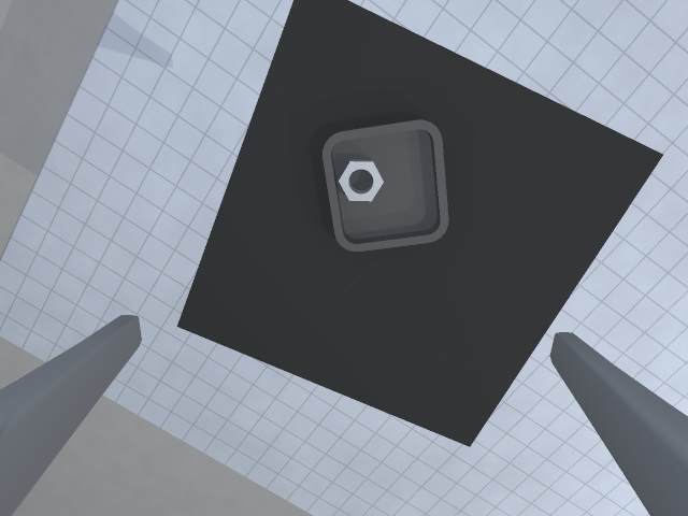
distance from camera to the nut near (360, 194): 37 cm.
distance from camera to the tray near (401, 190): 38 cm.
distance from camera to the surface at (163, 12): 35 cm.
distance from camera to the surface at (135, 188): 40 cm.
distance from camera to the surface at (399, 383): 44 cm.
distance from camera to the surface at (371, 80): 36 cm.
